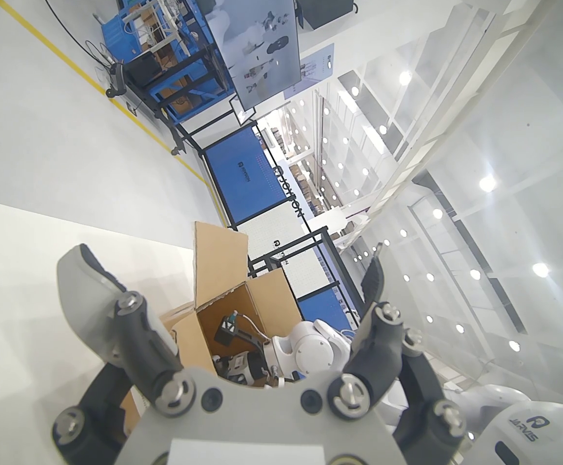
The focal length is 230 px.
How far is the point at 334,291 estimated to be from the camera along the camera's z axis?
3213 millimetres

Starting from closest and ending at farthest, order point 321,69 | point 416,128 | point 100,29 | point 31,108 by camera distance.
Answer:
point 31,108, point 100,29, point 321,69, point 416,128

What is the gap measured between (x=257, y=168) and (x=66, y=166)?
305.3 centimetres

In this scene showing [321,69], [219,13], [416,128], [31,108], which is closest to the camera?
[31,108]

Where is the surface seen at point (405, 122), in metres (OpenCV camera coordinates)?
(2.608, -2.301, 5.028)

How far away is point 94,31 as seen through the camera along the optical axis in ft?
6.696

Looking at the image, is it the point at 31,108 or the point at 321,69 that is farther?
the point at 321,69

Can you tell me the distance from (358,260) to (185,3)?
638.6 centimetres

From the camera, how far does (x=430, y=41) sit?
12.223 ft

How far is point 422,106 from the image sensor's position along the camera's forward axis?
175.49 inches

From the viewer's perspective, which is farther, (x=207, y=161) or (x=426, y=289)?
(x=426, y=289)

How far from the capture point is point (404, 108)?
4872 millimetres

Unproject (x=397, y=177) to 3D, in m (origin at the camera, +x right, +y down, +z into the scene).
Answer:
(2.752, -1.300, 5.706)

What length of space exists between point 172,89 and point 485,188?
215.94 inches

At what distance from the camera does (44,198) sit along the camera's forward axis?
94.2 centimetres

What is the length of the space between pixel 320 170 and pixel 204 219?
15.625ft

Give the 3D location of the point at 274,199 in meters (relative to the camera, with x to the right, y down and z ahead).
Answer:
(-0.110, -0.542, 3.826)

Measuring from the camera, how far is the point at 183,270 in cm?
61.9

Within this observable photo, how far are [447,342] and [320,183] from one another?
6015 mm

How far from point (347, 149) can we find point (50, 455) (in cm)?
731.2

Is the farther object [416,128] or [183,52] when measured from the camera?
[416,128]

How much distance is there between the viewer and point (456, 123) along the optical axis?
438.8cm

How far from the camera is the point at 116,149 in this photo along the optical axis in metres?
1.659
